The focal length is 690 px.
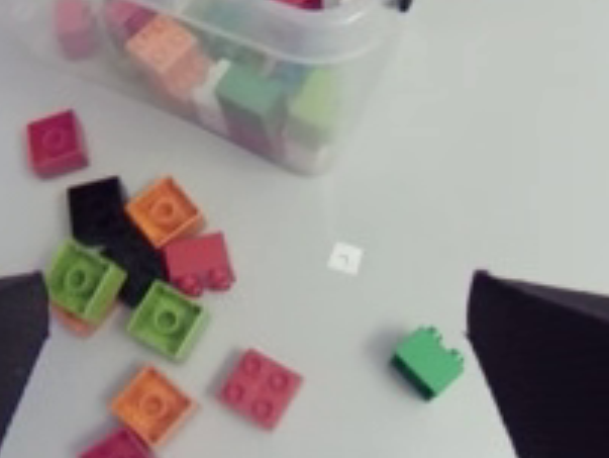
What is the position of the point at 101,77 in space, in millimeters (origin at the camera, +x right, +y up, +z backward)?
(-128, 93, -413)

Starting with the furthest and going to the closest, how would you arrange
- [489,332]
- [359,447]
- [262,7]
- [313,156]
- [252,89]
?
1. [313,156]
2. [359,447]
3. [252,89]
4. [262,7]
5. [489,332]

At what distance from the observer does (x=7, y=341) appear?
9.1 centimetres

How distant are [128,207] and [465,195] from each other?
7.53 inches

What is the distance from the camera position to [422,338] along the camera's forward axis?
33.4cm

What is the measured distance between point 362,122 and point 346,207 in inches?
2.21

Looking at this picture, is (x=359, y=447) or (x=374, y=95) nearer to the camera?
(x=359, y=447)

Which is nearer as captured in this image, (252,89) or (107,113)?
(252,89)

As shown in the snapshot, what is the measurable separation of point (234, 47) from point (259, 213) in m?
0.126

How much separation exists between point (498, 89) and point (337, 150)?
0.117 metres

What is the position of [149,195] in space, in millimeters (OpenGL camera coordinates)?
(-86, 18, -379)

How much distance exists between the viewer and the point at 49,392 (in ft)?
1.179

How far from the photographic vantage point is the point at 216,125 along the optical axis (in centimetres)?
40.0

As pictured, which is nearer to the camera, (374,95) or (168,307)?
(168,307)

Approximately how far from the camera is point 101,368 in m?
0.365

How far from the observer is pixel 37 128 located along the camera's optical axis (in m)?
0.397

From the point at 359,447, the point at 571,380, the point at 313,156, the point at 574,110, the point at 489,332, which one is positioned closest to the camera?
the point at 571,380

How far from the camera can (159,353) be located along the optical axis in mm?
362

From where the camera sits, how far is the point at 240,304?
1.233ft

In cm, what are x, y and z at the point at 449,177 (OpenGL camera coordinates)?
(8.5, 2.9, -39.8)

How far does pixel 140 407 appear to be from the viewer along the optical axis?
33.6cm

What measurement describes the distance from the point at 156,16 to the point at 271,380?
7.25 inches

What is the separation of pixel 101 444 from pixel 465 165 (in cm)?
25.5
